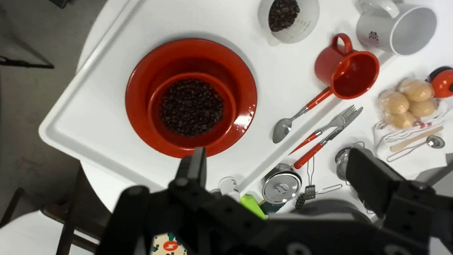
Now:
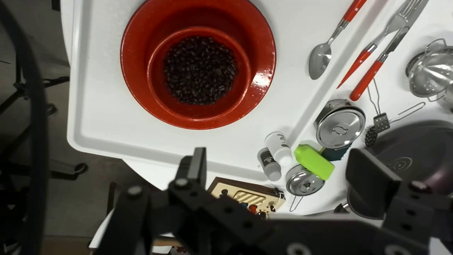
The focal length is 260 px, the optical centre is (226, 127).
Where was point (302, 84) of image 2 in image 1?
[264, 144]
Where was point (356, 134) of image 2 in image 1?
[292, 195]
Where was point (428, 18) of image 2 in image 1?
[357, 125]
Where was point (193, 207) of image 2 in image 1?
on the gripper
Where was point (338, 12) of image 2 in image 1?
[304, 101]
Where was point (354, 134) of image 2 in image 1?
[290, 195]
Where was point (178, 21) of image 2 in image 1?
[193, 65]
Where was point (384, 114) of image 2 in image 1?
[313, 186]
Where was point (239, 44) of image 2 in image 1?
[231, 98]
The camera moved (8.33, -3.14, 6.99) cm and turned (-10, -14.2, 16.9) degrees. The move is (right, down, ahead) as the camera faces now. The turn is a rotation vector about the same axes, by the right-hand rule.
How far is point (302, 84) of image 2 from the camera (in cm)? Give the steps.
Match in image 1: (264, 144)
Lens distortion: small
Corrected for the turn = (264, 144) rotated by (10, 14.2, -16.9) degrees = (330, 76)
Shift in x = 330 - 302 = 28 px
Pixels from centre = 330 - 226 = 104 px
Depth = (focal length * move right - pixels from centre * move ahead) / shift = (260 * 8.33 - 104 * 6.99) / 28 = (2165.8 - 726.96) / 28 = 1438.84 / 28 = 51.4 cm
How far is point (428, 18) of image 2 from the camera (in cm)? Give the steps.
Match in image 1: (357, 125)
Lens distortion: small
Corrected for the turn = (357, 125) rotated by (10, 14.2, -16.9) degrees = (442, 17)
Shift in x = 442 - 428 = 14 px
Pixels from centre = 442 - 226 = 216 px
Depth = (focal length * move right - pixels from centre * move ahead) / shift = (260 * 8.33 - 216 * 6.99) / 14 = (2165.8 - 1509.84) / 14 = 655.96 / 14 = 46.9 cm
